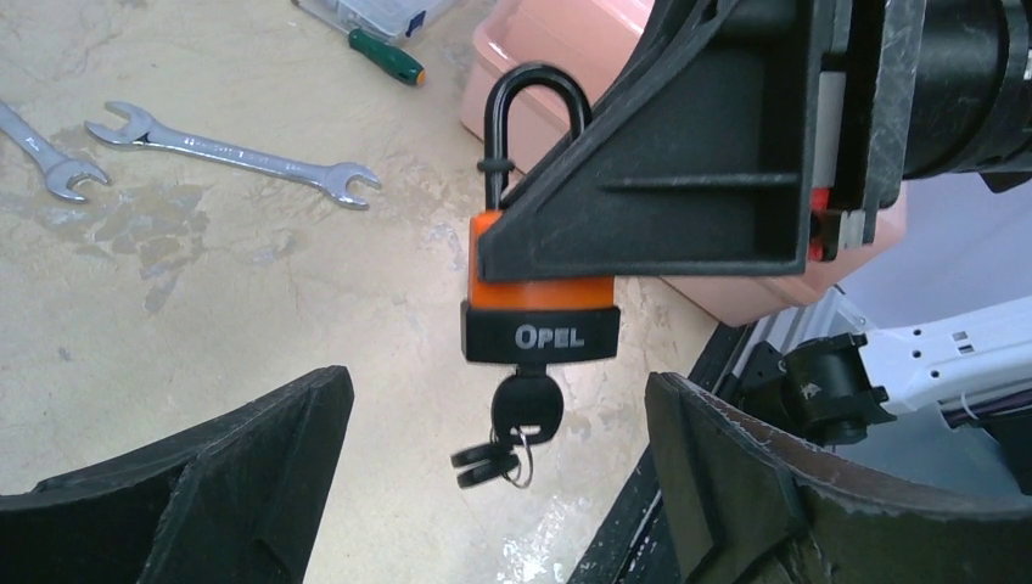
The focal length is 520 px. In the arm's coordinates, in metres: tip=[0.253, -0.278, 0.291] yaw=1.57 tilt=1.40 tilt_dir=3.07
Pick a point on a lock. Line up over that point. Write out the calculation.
Lock: pixel (547, 321)
Spot straight below the gripper: (496, 382)
Error right in the image ≈ 0.008 m
Error up in the image ≈ 0.013 m
Image right, in the arm's axes = (cos(yaw), sin(yaw)) = (cos(1.57), sin(1.57)) = (0.001, 1.000)
Image up, in the arm's axes = (-sin(yaw), cos(yaw)) = (-1.000, 0.001)
Move = error right · image right + error up · image up = 0.008 · (0.001, 1.000) + 0.013 · (-1.000, 0.001) = (-0.013, 0.008) m
Goal = tip + move = (0.253, -0.278) + (-0.013, 0.008) = (0.240, -0.270) m
Length of the move = √((-0.013)² + 0.008²) = 0.015 m
Lined up to begin with (within 0.02 m)? 0.015 < 0.02, so yes
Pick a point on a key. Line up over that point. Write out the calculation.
Key: pixel (528, 404)
Spot straight below the gripper: (496, 382)
Error right in the image ≈ 0.013 m
Error up in the image ≈ -0.002 m
Image right, in the arm's axes = (cos(yaw), sin(yaw)) = (cos(1.57), sin(1.57)) = (0.001, 1.000)
Image up, in the arm's axes = (-sin(yaw), cos(yaw)) = (-1.000, 0.001)
Move = error right · image right + error up · image up = 0.013 · (0.001, 1.000) + (-0.002) · (-1.000, 0.001) = (0.002, 0.013) m
Goal = tip + move = (0.253, -0.278) + (0.002, 0.013) = (0.255, -0.265) m
Length of the move = √(0.002² + 0.013²) = 0.013 m
Lined up to begin with (within 0.02 m)? 0.013 < 0.02, so yes
